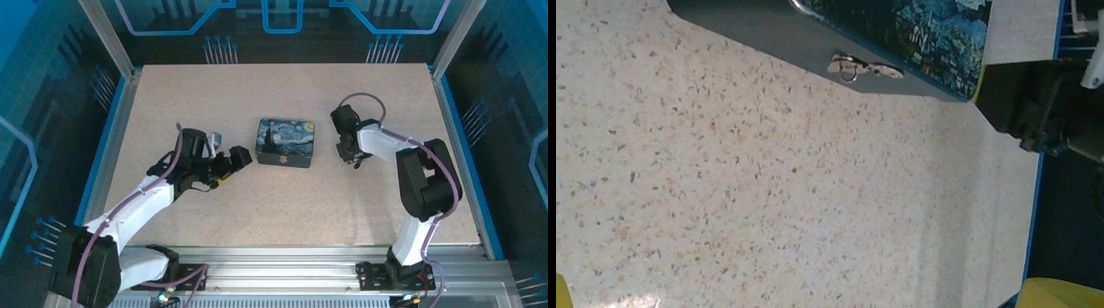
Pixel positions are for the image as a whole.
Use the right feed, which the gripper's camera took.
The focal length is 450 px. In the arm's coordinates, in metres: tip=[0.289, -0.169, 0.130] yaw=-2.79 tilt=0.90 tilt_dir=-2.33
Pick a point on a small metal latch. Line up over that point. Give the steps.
Small metal latch: pixel (861, 67)
Going straight down, the gripper lands at: (561, 197)
Error right in the picture ≈ 0.121 m
Error up in the picture ≈ 0.050 m
Picture right, in the arm's axes = (cos(yaw), sin(yaw)) = (cos(-2.79), sin(-2.79)) = (-0.939, -0.344)
Picture up, in the arm's axes = (-sin(yaw), cos(yaw)) = (0.344, -0.939)
Move = error right · picture right + error up · picture up = 0.121 · (-0.939, -0.344) + 0.050 · (0.344, -0.939) = (-0.096, -0.089) m
New position = tip + move = (0.289, -0.169) + (-0.096, -0.089) = (0.193, -0.258) m
Length of the move = √((-0.096)² + (-0.089)²) = 0.131 m
Already lined up (within 0.02 m)? 0.131 ≥ 0.02, so no
